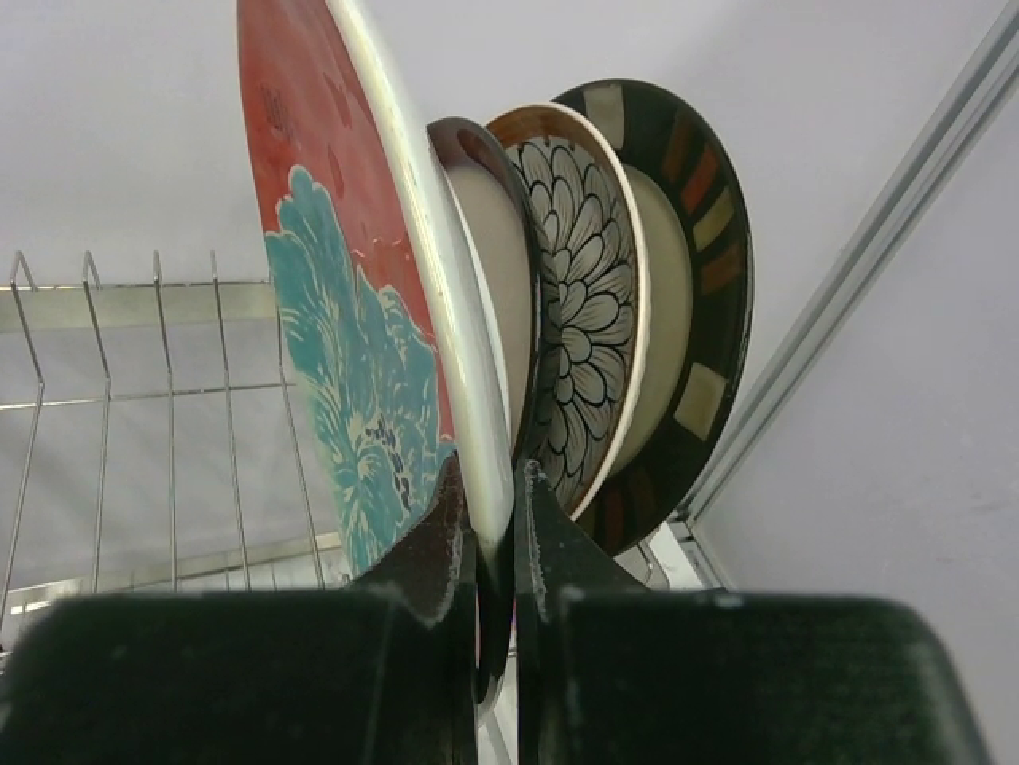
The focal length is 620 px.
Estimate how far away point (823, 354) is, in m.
0.625
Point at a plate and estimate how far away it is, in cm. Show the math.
Location: (680, 174)
Endpoints: (648, 84), (672, 510)
Size in pixels = √((672 - 648)² + (510 - 84)²) = 427 px
Real size ≈ 16.9 cm
Distance = focal length · real size / size in pixels = 620 · 16.9 / 427 = 24.5 cm
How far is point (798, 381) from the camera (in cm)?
65.3
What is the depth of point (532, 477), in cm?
12.7
